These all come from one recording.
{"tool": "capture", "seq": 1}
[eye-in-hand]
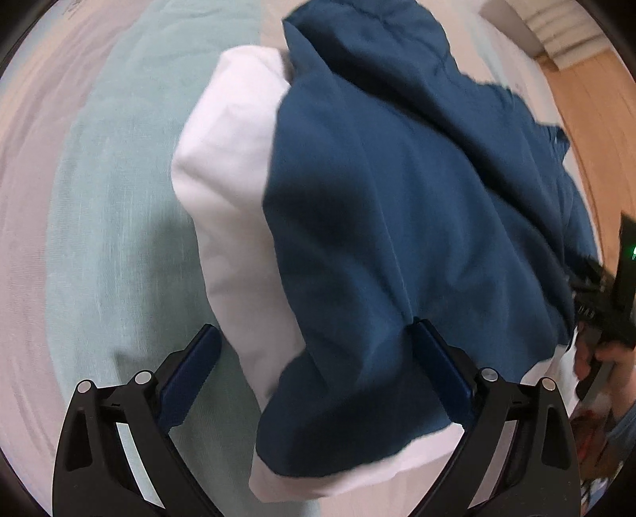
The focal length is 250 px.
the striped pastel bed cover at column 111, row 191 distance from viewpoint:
9.8 cm.
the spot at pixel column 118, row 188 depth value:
10.0 cm.
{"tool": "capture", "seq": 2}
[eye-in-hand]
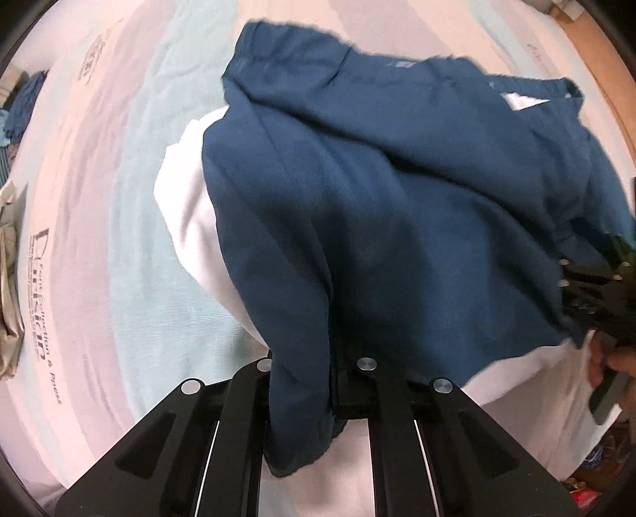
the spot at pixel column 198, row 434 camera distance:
5.2 cm.
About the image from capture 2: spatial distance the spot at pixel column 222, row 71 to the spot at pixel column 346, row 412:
32.2 cm.
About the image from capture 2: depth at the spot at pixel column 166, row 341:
13.4 cm.
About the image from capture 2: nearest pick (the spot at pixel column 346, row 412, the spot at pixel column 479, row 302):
The spot at pixel column 346, row 412.
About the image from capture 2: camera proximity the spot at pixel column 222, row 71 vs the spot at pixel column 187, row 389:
The spot at pixel column 187, row 389.
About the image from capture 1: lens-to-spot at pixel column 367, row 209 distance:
9.4 cm.
